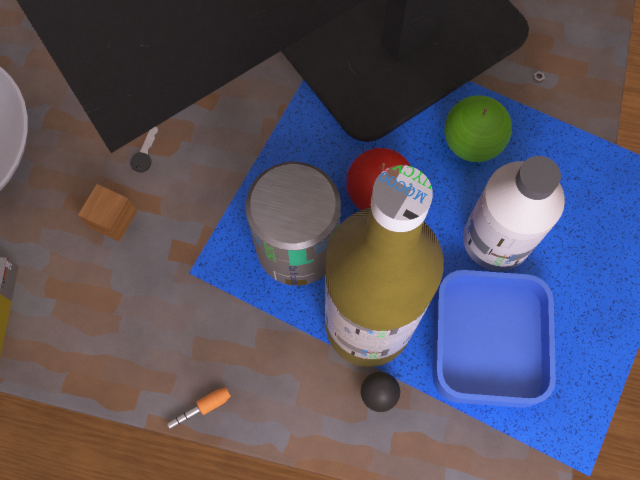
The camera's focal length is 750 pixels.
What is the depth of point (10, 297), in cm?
66.5
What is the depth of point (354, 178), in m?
0.655
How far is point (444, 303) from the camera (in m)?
0.663
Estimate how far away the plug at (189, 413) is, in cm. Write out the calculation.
Real size ≈ 5.7 cm
Edge pixels: (167, 426), (228, 392)
Apparent size = √((228 − 167)² + (426 − 392)²) = 70 px
Distance = focal length × real size ÷ apparent size = 750 × 5.7 ÷ 70 = 61.1 cm
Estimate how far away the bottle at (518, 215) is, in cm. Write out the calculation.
Real size ≈ 6.0 cm
Edge pixels: (485, 187), (544, 236)
Apparent size = √((544 − 485)² + (236 − 187)²) = 77 px
Distance = focal length × real size ÷ apparent size = 750 × 6.0 ÷ 77 = 58.4 cm
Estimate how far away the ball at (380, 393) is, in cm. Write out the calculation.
Real size ≈ 3.1 cm
Edge pixels: (380, 372), (380, 411)
Apparent size = 411 − 372 = 39 px
Distance = focal length × real size ÷ apparent size = 750 × 3.1 ÷ 39 = 59.6 cm
